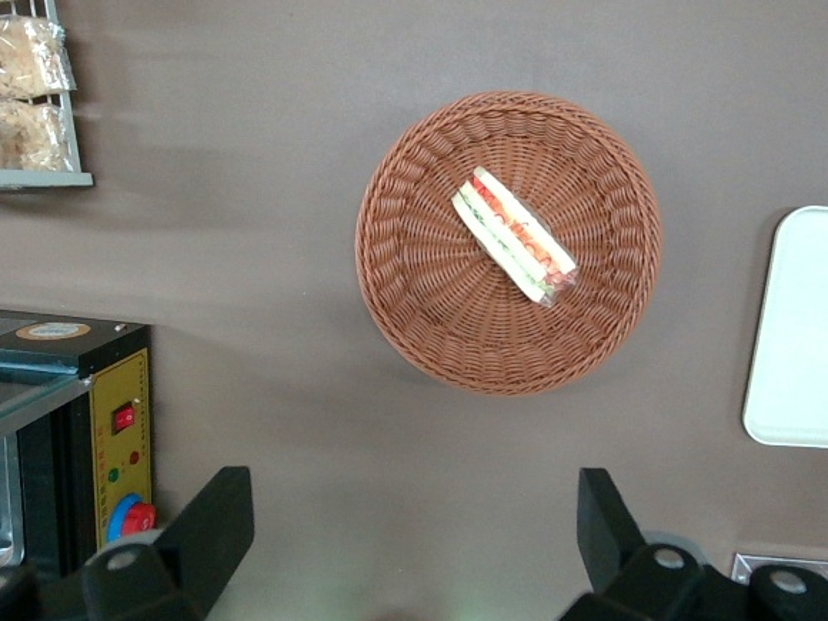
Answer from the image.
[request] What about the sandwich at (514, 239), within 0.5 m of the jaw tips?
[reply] yes
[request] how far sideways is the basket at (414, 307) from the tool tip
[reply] 3.4 cm to the left
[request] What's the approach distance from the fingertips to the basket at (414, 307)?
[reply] around 42.1 cm
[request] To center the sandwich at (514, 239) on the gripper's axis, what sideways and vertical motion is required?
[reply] 6.1 cm to the right, then 5.0 cm up
